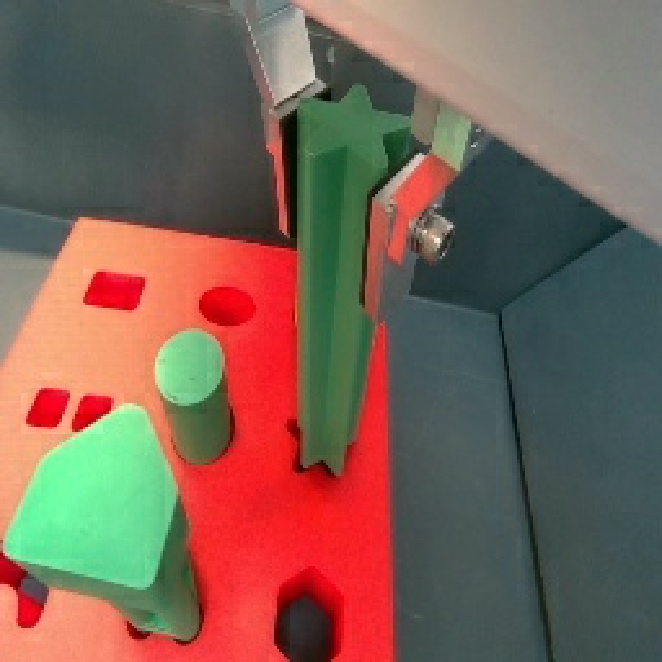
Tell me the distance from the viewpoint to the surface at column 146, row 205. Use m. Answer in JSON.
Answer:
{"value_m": 0.353}
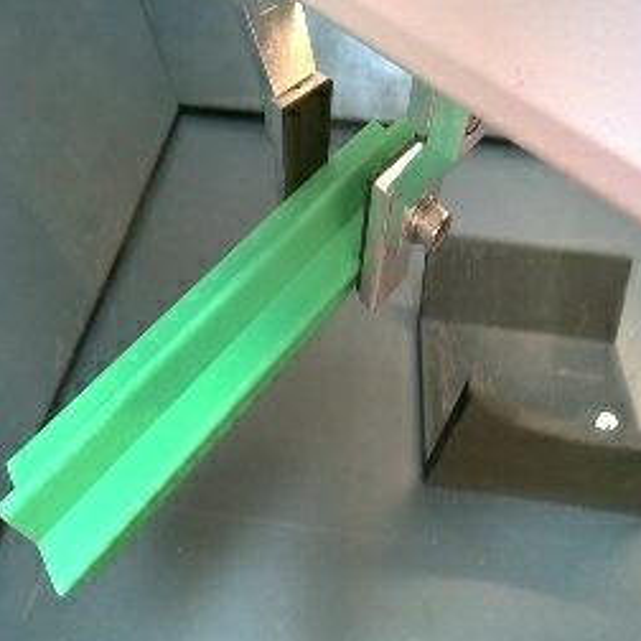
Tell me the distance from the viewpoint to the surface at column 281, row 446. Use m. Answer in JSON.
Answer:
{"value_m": 0.218}
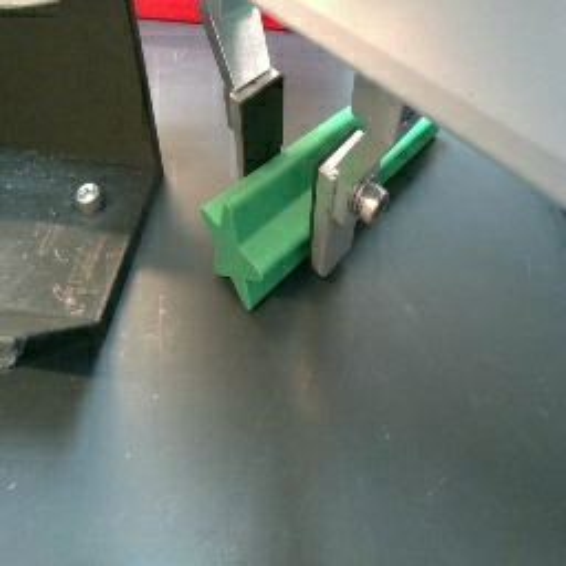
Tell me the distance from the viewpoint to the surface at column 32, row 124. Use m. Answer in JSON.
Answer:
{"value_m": 0.161}
